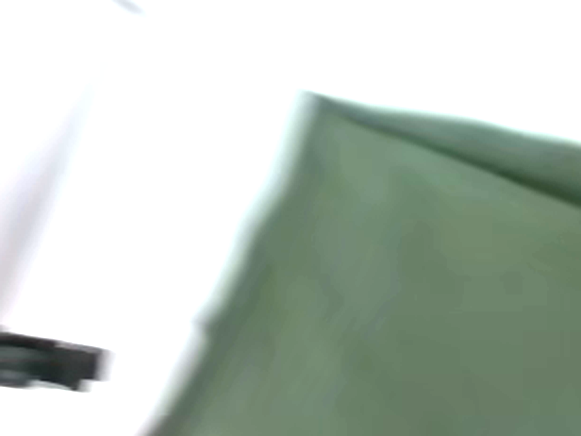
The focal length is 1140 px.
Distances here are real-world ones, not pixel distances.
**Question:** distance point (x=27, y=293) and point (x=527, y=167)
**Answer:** Best guess: 491 millimeters.

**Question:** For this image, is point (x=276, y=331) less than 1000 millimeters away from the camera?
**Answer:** yep

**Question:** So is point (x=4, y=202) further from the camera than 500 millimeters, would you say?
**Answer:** yep

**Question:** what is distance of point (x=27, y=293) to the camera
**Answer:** Somewhere near 865 millimeters.

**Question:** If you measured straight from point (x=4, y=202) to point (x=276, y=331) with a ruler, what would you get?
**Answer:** Around 425 millimeters.

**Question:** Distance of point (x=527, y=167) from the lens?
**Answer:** Around 476 millimeters.

